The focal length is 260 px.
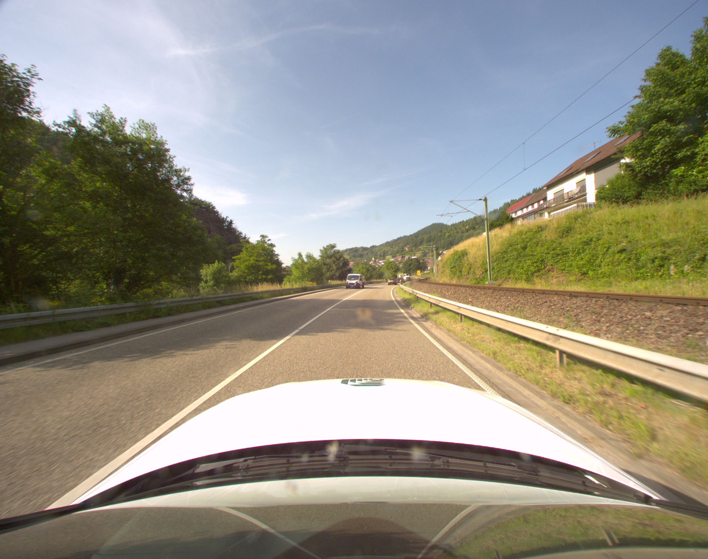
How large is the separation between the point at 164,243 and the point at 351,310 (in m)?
9.59

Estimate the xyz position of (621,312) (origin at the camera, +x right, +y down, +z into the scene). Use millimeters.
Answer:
(5872, 763, 5937)

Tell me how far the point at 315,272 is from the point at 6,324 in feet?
104

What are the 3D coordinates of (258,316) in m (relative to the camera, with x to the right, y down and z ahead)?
(-3.98, 1.52, 10.53)

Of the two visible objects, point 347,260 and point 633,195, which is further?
point 347,260

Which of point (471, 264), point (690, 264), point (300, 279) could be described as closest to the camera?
point (690, 264)

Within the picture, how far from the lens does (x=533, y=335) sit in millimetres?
4353

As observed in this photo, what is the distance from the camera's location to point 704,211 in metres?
12.8

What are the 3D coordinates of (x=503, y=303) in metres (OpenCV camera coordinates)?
(5.60, 0.97, 10.30)

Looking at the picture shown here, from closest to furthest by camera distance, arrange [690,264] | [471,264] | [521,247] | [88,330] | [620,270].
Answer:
[88,330]
[690,264]
[620,270]
[521,247]
[471,264]

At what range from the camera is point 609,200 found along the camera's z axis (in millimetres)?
21373

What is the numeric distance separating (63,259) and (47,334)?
6103mm

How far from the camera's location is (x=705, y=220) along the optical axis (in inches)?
489

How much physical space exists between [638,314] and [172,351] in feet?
32.1

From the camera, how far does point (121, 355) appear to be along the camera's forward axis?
5187 mm

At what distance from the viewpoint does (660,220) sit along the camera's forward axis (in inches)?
578

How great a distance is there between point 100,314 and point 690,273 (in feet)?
74.2

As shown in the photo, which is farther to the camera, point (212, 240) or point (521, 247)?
point (521, 247)

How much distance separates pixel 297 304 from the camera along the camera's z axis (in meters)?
15.8

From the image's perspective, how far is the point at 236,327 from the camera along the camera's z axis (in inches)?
328

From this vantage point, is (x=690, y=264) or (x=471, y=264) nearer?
(x=690, y=264)

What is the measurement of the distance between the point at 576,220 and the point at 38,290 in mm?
31044

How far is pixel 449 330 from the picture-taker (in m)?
7.29
